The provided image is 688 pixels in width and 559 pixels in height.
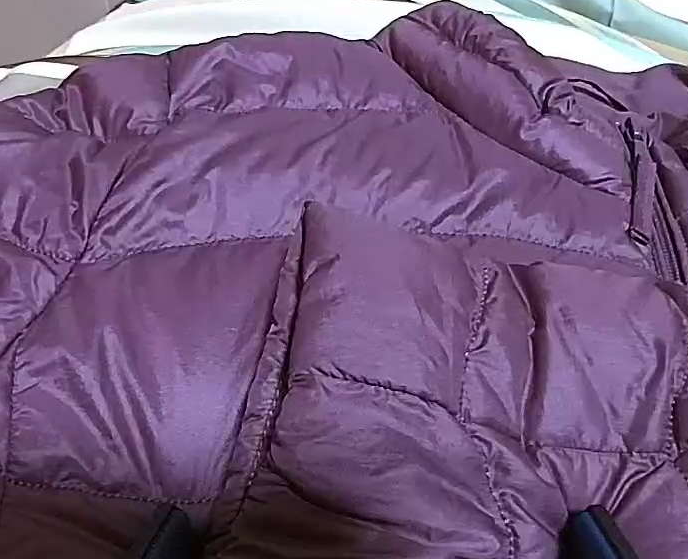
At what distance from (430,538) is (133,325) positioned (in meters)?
0.073

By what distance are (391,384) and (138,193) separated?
83 millimetres

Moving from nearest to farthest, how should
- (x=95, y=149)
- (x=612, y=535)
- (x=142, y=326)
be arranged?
(x=612, y=535) → (x=142, y=326) → (x=95, y=149)

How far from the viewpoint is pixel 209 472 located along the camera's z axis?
10.3 cm

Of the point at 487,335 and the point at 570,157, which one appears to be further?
the point at 570,157

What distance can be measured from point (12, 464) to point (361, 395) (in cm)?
6.8

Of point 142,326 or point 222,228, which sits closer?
point 142,326

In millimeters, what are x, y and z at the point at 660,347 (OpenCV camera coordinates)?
(74, 14, 131)

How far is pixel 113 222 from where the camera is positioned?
5.70 inches

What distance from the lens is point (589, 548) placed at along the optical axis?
0.089 meters

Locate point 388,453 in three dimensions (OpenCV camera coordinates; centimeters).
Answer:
(0.8, 3.0, 10.3)

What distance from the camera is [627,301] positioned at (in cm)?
14.0

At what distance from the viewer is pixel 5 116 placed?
0.174 m

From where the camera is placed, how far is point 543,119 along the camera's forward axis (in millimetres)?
187

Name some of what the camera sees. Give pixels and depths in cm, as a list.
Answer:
- purple quilted puffer jacket [404,335]: 12.3 cm

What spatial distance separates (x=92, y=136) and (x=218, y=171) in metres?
0.047

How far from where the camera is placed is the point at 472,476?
10.1cm

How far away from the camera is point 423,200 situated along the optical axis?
6.22 inches
